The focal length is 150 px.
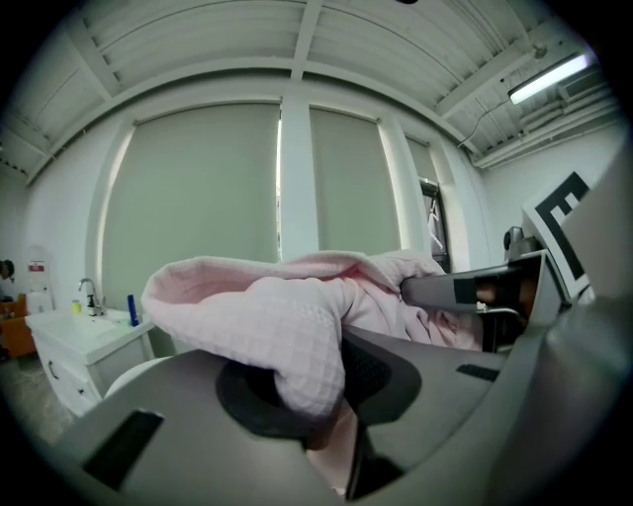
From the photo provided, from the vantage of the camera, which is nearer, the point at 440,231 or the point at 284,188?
the point at 284,188

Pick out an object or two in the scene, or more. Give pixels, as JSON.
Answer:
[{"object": "waffle-textured cloth", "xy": [268, 325]}]

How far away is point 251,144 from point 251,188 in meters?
0.38

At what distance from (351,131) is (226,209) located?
4.158 ft

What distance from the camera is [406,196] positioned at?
1.09 m

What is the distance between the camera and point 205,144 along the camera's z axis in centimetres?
82.1

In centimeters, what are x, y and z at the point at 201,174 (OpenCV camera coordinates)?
(-79.3, -54.9, 81.3)

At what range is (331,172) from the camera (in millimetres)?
1058

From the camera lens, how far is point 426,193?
1490 millimetres

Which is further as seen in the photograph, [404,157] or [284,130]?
[404,157]

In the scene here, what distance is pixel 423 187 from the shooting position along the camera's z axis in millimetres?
1434

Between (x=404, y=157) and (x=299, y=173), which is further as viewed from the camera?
(x=404, y=157)

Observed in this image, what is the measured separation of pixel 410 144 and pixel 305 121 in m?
1.35

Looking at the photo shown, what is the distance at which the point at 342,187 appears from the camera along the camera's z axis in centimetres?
107.0

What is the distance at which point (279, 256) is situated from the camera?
92.5cm

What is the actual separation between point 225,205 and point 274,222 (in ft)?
1.14

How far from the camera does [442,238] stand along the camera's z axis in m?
1.48

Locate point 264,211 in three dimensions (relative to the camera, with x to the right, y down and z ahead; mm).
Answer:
(-331, -268, 918)
